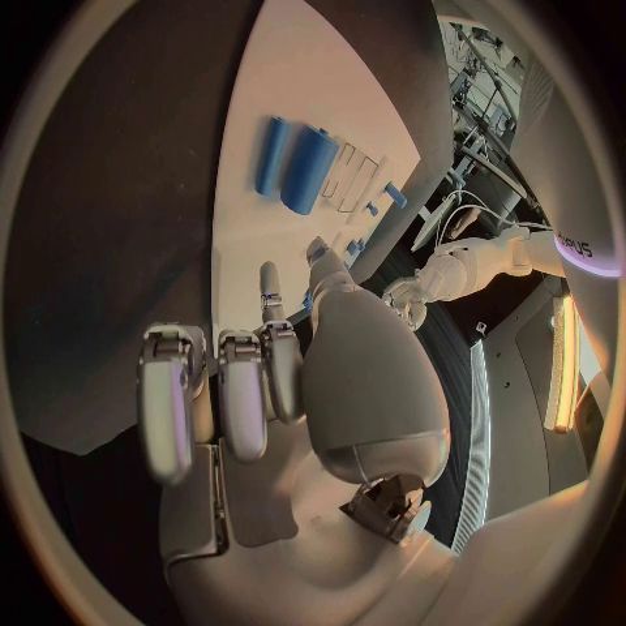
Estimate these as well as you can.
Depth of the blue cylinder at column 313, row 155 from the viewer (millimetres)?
122 millimetres
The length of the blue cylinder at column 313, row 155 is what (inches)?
2.5 inches
